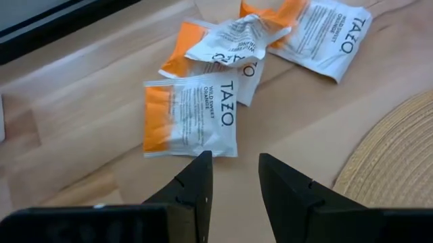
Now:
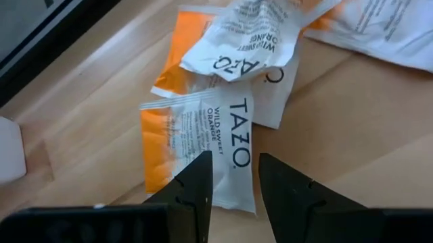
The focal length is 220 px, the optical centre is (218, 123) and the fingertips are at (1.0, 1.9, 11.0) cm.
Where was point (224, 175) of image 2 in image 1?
[214, 131]
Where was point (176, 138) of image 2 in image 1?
[175, 107]
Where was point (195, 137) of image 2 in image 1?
[193, 106]
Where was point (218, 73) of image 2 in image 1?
[217, 61]
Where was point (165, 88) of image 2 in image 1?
[169, 72]
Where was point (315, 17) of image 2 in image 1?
[275, 39]
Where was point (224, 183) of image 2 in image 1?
[213, 137]
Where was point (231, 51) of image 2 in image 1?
[223, 51]
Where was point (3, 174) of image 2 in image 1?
out of view
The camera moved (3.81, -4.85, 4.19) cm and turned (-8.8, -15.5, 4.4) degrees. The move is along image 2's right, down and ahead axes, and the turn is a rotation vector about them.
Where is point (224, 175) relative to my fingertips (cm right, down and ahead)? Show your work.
Match in image 1: (214, 131)
Lens distortion: small
With the camera's turn undone = (214, 131) rotated by (8.8, 15.5, -4.4) degrees = (274, 95)
Parallax in y = 95 − 175 = -80 px
Pixels from centre = 95 − 123 = -28 px
Depth = (focal length × move down − pixels from centre × move ahead) ÷ parallax = (220 × (-4.85) − (-28) × 4.19) ÷ (-80) = (-1067 − (-117.32)) ÷ (-80) = -949.68 ÷ (-80) = 11.9 cm
Right of the camera = (x − centre x) × depth ÷ focal length = (224 − 218) × 11.9 ÷ 220 = 0.3 cm
Down from the camera = (y − centre y) × depth ÷ focal length = (175 − 123) × 11.9 ÷ 220 = 2.8 cm
Offset = (right, down, depth) − fingertips = (0.3, 2.8, 11.9) − (1.0, 1.9, 11.0) = (-0.7, 0.9, 0.9) cm
Would closing now pinch that exact spot? maybe
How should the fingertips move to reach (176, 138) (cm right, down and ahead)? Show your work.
Match in image 1: (175, 107)
Lens distortion: small
With the camera's turn undone = (175, 107) rotated by (8.8, 15.5, -4.4) degrees = (232, 74)
Parallax in y = 74 − 138 = -64 px
Pixels from centre = 74 − 123 = -49 px
Depth = (focal length × move down − pixels from centre × move ahead) ÷ parallax = (220 × (-4.85) − (-49) × 4.19) ÷ (-64) = (-1067 − (-205.31)) ÷ (-64) = -861.69 ÷ (-64) = 13.5 cm
Right of the camera = (x − centre x) × depth ÷ focal length = (176 − 218) × 13.5 ÷ 220 = -2.6 cm
Down from the camera = (y − centre y) × depth ÷ focal length = (138 − 123) × 13.5 ÷ 220 = 0.9 cm
Offset = (right, down, depth) − fingertips = (-2.6, 0.9, 13.5) − (1.0, 1.9, 11.0) = (-3.6, -1.0, 2.5) cm
Would closing now pinch that exact spot? no
